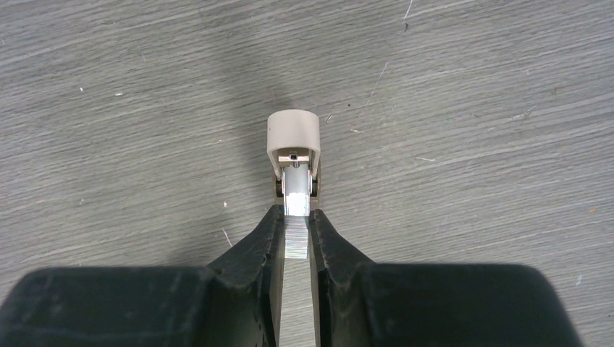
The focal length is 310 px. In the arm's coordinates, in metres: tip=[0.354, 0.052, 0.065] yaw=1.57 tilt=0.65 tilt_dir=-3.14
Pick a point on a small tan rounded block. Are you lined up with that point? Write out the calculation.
Small tan rounded block: at (293, 136)
Spot straight below the gripper: (296, 215)
Error right in the image: about -0.001 m
Error up in the image: about 0.040 m
Image right, in the arm's axes = (cos(yaw), sin(yaw)) = (cos(1.57), sin(1.57)) = (0.001, 1.000)
Image up, in the arm's axes = (-sin(yaw), cos(yaw)) = (-1.000, 0.001)
Move = error right * image right + error up * image up = -0.001 * (0.001, 1.000) + 0.040 * (-1.000, 0.001) = (-0.040, -0.001) m
New position = tip + move = (0.354, 0.052) + (-0.040, -0.001) = (0.314, 0.051) m
Distance to move = sqrt((-0.040)^2 + (-0.001)^2) = 0.040 m
Lined up (within 0.02 m)? 0.040 >= 0.02, so no
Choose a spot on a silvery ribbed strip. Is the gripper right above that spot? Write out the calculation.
Silvery ribbed strip: at (295, 234)
Spot straight below the gripper: (296, 215)
Error right in the image: about 0.000 m
Error up in the image: about -0.009 m
Image right, in the arm's axes = (cos(yaw), sin(yaw)) = (cos(1.57), sin(1.57)) = (0.001, 1.000)
Image up, in the arm's axes = (-sin(yaw), cos(yaw)) = (-1.000, 0.001)
Move = error right * image right + error up * image up = 0.000 * (0.001, 1.000) + (-0.009) * (-1.000, 0.001) = (0.009, 0.000) m
New position = tip + move = (0.354, 0.052) + (0.009, 0.000) = (0.363, 0.052) m
Distance to move = sqrt(0.009^2 + 0.000^2) = 0.009 m
Lined up (within 0.02 m)? 0.009 < 0.02, so yes
